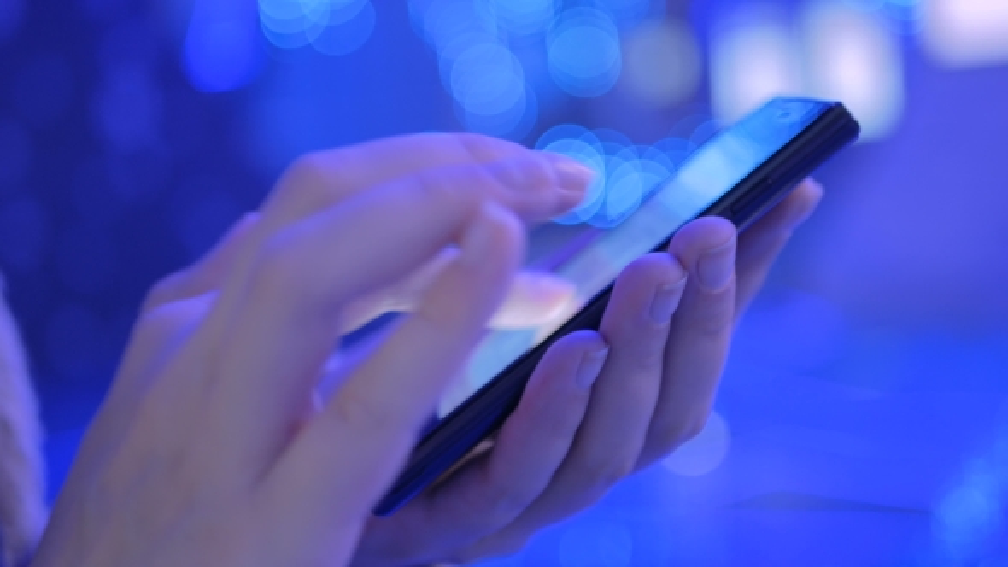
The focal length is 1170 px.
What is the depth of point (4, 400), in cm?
27.2
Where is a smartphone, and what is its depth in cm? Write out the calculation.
Position in the image: (614, 246)
Endpoints: (375, 509), (836, 103)
Size in the image = sqrt((836 - 375)^2 + (509 - 103)^2) = 614 px
Physical size ≈ 13.0 cm
Distance from the camera = focal length * physical size / size in the image = 1170 * 13.0 / 614 = 24.8 cm
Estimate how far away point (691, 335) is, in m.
0.242
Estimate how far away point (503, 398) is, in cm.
23.8
